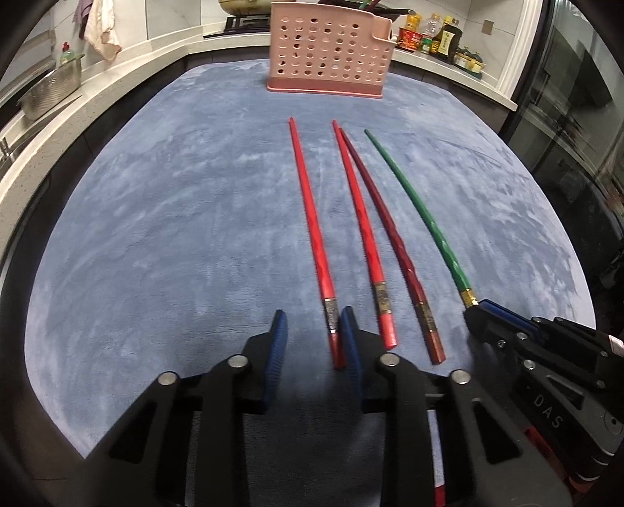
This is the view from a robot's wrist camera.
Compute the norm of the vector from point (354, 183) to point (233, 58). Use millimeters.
712 mm
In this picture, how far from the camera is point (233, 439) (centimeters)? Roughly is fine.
4 cm
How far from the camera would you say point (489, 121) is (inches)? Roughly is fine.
29 in
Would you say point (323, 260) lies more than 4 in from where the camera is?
Yes
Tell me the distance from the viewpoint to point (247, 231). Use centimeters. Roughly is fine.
16 cm
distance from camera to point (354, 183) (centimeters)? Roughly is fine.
19 cm
